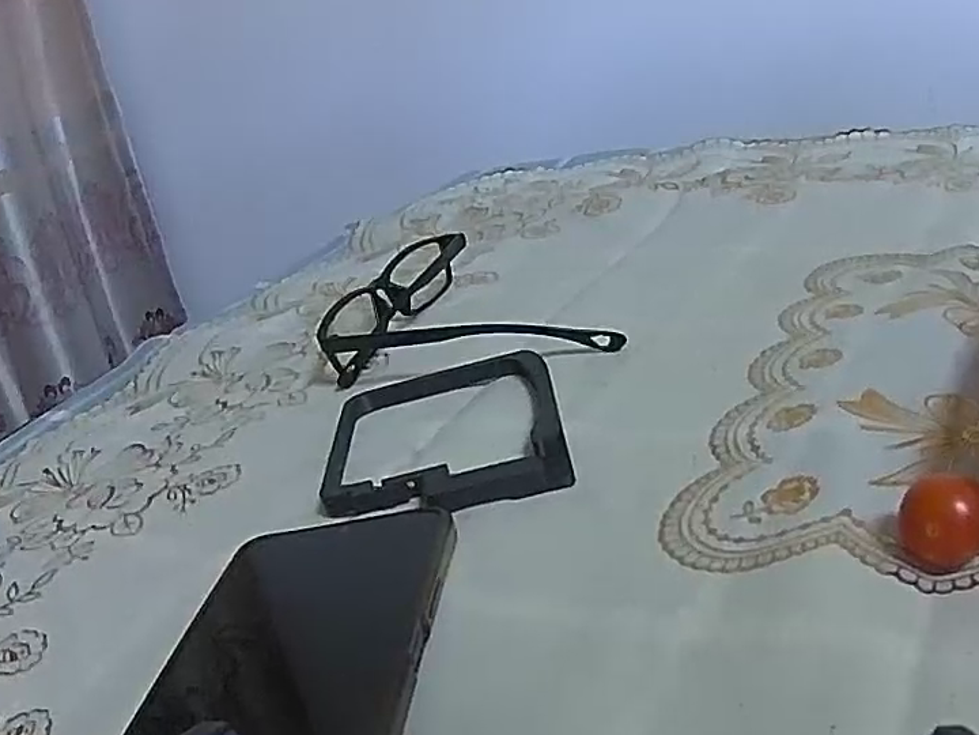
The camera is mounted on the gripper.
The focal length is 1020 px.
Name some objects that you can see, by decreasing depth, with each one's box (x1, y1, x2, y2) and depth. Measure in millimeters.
black eyeglasses: [317, 234, 627, 388]; 526 mm
black plastic frame: [320, 350, 575, 517]; 350 mm

